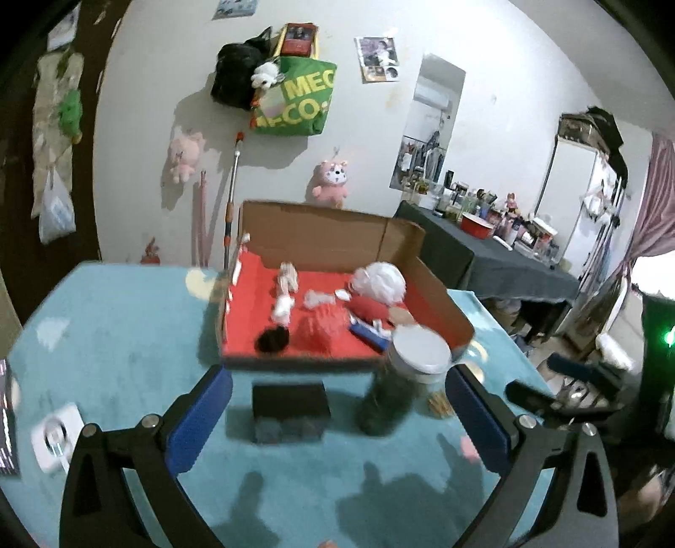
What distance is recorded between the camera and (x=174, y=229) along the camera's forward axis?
118.2cm

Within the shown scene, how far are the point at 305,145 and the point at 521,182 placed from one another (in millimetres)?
1530

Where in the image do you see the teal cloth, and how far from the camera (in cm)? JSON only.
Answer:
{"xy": [118, 337], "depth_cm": 26.6}

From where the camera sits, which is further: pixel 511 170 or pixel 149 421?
pixel 511 170

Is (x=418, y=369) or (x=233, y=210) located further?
(x=233, y=210)

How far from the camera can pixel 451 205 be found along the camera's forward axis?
120.8cm

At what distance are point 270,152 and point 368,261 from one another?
913mm

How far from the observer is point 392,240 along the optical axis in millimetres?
523

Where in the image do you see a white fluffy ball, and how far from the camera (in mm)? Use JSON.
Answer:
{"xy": [380, 283], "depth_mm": 447}

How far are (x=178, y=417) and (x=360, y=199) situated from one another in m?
1.384

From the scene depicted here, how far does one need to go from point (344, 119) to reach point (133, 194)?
119.0 centimetres

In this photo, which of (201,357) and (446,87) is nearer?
(201,357)

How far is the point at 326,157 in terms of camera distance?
1.164 metres

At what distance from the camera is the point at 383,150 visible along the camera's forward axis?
1188 mm

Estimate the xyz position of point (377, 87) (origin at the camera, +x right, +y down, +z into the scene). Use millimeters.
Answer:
(196, -1026, 979)

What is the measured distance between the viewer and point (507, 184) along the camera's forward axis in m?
1.407

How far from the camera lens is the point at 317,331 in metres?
0.319

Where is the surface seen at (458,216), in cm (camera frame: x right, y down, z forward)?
(62.2, -39.2, 119.7)

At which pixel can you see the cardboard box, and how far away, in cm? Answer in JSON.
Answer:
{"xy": [321, 228], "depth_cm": 47.8}

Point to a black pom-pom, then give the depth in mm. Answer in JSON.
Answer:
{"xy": [273, 339], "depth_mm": 307}

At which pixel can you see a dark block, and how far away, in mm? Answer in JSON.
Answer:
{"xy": [290, 401], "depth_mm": 206}

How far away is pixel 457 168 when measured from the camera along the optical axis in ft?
4.285

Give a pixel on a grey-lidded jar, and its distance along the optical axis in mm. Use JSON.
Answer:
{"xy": [405, 380], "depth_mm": 203}
